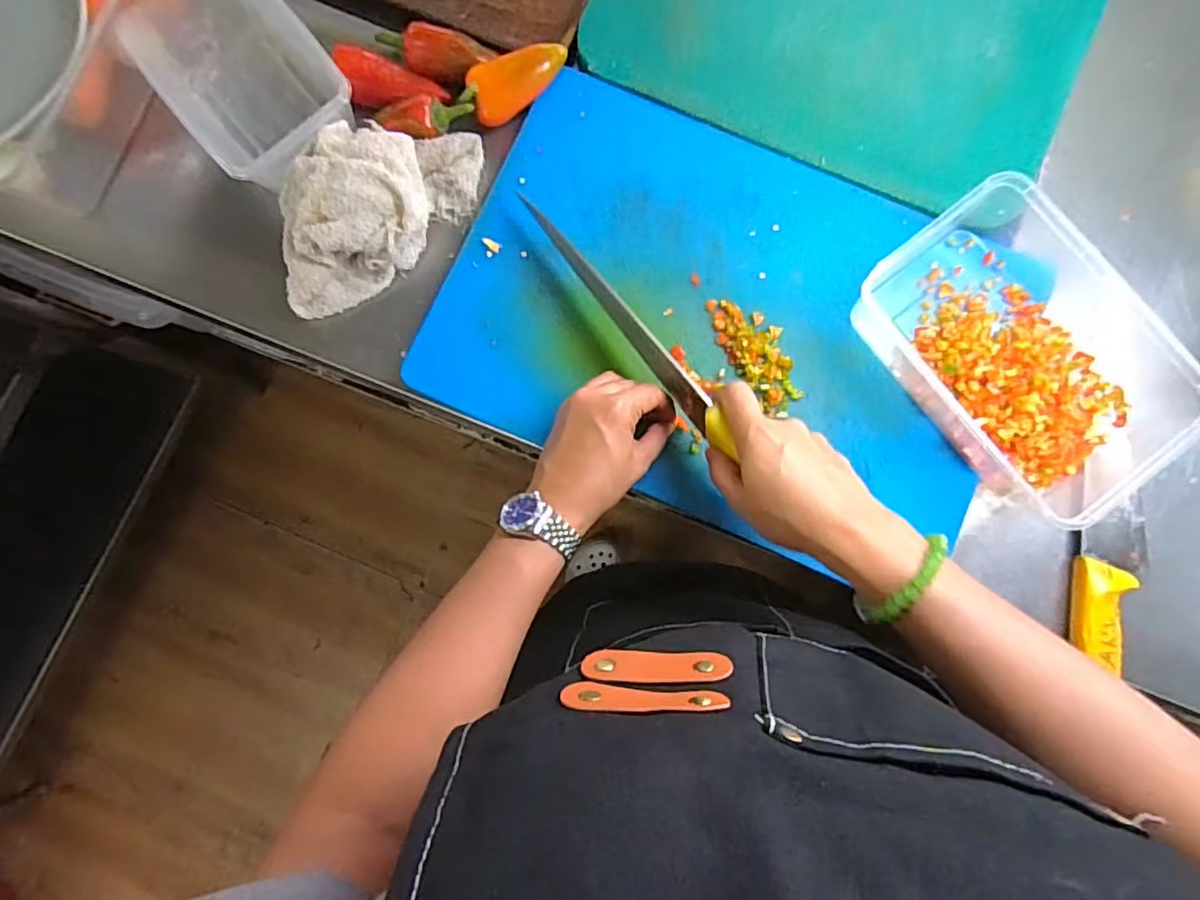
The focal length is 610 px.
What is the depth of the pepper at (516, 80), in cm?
49.7
